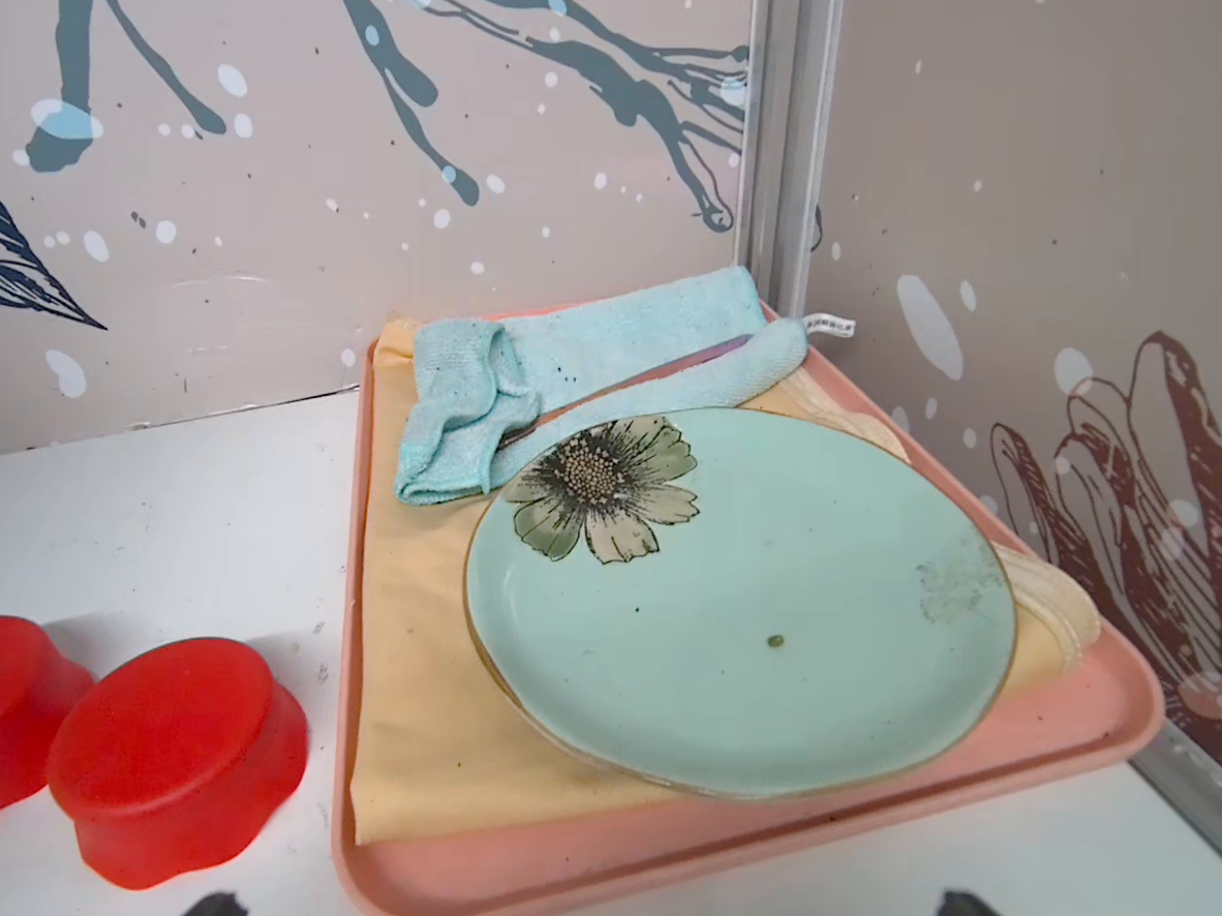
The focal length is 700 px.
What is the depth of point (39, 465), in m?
0.389
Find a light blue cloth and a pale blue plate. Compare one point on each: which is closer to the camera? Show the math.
Light blue cloth: pixel (506, 372), depth ≈ 39.4 cm
Pale blue plate: pixel (739, 601), depth ≈ 26.5 cm
Depths: 26.5 < 39.4
Answer: pale blue plate
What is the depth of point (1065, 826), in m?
0.207
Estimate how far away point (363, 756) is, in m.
0.213
